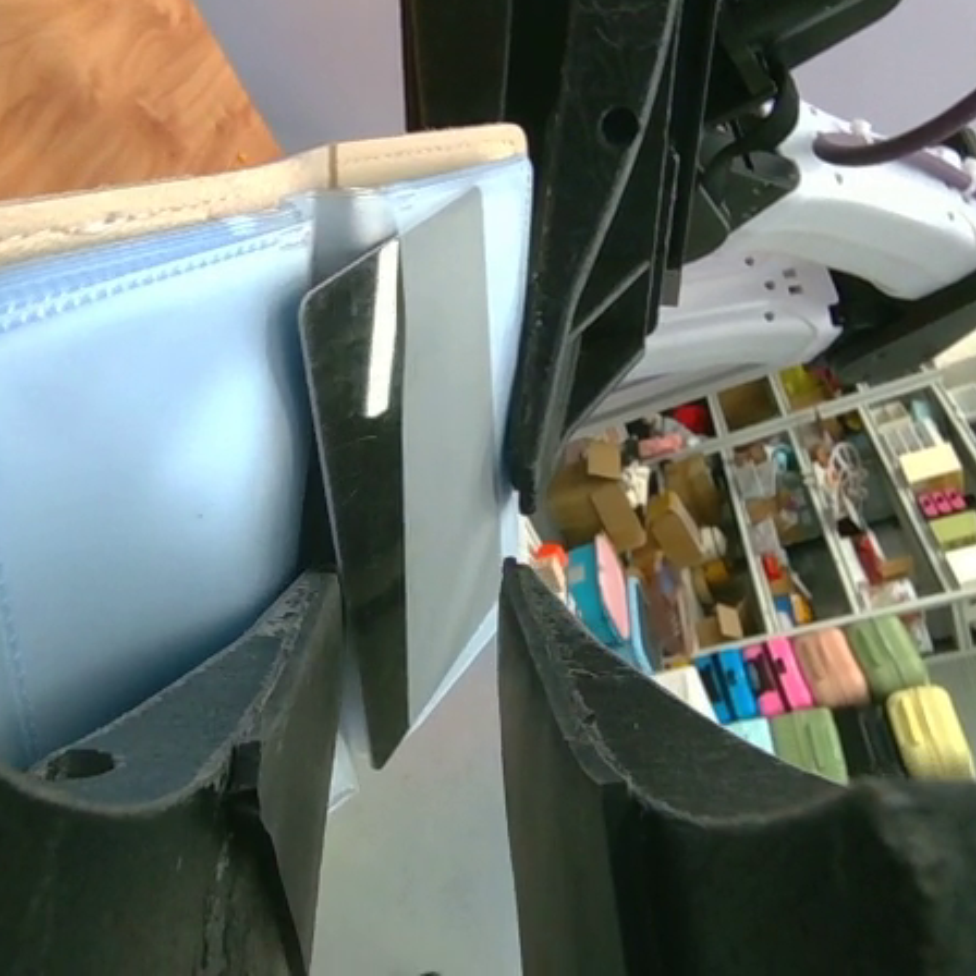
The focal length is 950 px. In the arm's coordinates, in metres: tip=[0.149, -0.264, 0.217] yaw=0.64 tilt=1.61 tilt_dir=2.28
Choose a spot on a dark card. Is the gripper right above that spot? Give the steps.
Dark card: pixel (412, 432)
Where the gripper would land: (401, 578)
Error right in the picture ≈ -0.014 m
Error up in the picture ≈ 0.016 m
Picture right, in the arm's axes = (cos(yaw), sin(yaw)) = (cos(0.64), sin(0.64)) = (0.802, 0.597)
Picture up, in the arm's axes = (-sin(yaw), cos(yaw)) = (-0.597, 0.802)
Move = error right × picture right + error up × picture up = -0.014 × (0.802, 0.597) + 0.016 × (-0.597, 0.802) = (-0.021, 0.004) m
New position = tip + move = (0.149, -0.264) + (-0.021, 0.004) = (0.128, -0.260) m
Distance to move = √((-0.021)² + 0.004²) = 0.021 m
Lined up (within 0.02 m)? 0.021 ≥ 0.02, so no
